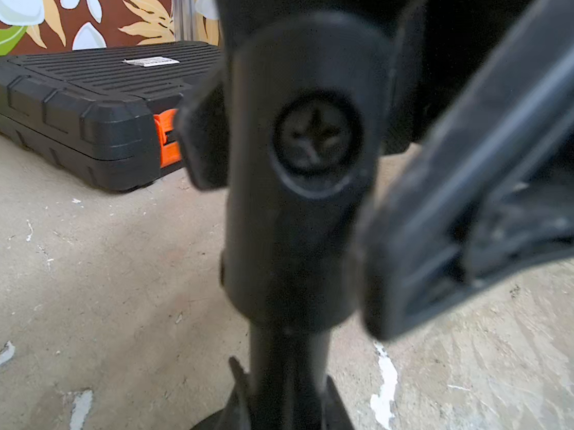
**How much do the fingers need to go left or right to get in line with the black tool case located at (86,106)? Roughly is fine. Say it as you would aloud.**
Seven inches left

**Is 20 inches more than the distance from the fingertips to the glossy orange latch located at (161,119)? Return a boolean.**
True

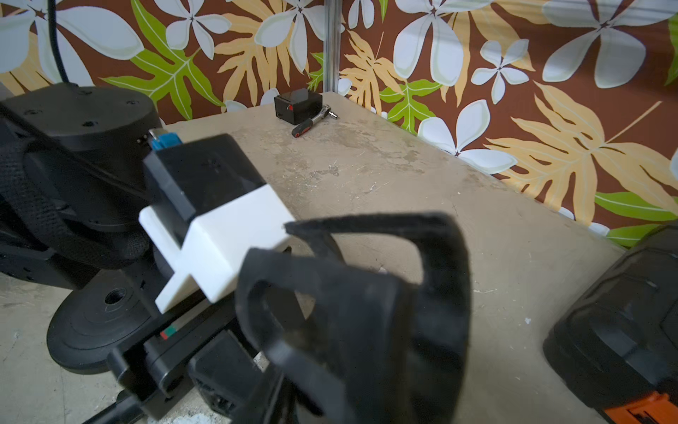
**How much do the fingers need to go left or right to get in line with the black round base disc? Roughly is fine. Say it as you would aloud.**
Nine inches left

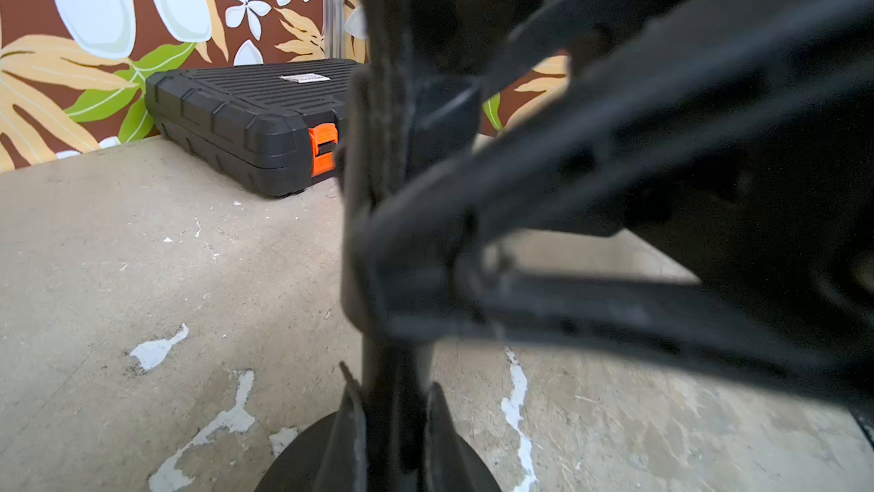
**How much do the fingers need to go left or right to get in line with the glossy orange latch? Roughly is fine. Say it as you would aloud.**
Three inches left

